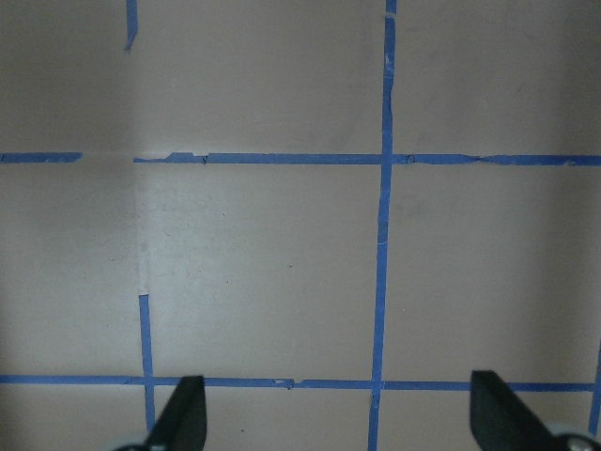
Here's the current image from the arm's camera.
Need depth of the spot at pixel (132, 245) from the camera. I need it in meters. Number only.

0.449

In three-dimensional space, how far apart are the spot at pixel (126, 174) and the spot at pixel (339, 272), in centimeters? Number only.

23.7

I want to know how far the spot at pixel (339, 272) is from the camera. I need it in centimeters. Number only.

45.0

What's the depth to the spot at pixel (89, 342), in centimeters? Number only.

46.8

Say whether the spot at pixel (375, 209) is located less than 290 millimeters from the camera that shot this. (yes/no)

no

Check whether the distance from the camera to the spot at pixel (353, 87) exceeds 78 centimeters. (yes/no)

no

